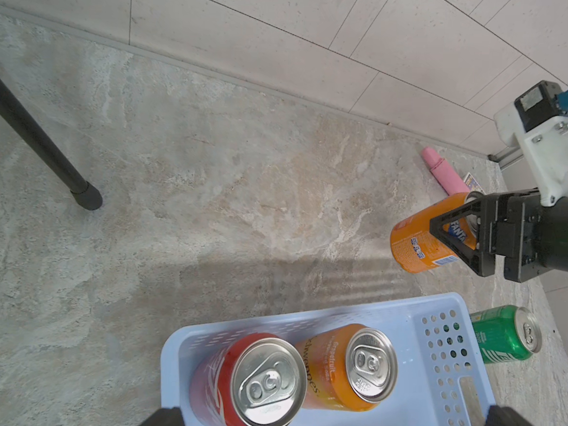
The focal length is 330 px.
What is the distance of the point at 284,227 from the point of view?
0.40 meters

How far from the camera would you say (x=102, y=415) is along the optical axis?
0.27m

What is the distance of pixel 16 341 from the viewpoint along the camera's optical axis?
0.27 metres

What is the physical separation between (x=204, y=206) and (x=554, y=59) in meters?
0.60

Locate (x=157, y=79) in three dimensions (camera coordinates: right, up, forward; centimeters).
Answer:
(-13.8, 14.0, 40.8)

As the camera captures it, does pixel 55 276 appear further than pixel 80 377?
Yes

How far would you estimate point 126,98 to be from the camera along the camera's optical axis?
15.06 inches

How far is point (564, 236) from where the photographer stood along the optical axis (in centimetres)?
22.1

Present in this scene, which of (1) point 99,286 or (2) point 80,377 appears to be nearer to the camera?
(2) point 80,377

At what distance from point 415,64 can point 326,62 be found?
0.14 metres

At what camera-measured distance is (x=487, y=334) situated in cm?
36.0

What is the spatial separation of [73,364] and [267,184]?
242mm

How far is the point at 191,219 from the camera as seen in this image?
13.99 inches

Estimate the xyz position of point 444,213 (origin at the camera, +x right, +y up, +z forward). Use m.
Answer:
(0.167, -0.002, 0.315)

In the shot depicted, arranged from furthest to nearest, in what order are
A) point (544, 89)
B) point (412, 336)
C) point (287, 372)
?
point (412, 336)
point (544, 89)
point (287, 372)

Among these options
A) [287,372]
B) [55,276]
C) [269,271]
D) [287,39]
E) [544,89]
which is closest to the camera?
[287,372]

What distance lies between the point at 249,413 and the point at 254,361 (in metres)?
0.03

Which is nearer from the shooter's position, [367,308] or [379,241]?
[367,308]

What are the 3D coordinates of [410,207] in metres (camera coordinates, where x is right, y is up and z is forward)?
(0.210, 0.007, 0.507)

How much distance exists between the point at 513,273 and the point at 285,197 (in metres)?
0.26

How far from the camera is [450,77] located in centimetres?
51.5

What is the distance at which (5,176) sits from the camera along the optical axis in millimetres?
311

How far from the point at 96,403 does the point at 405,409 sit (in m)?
0.31
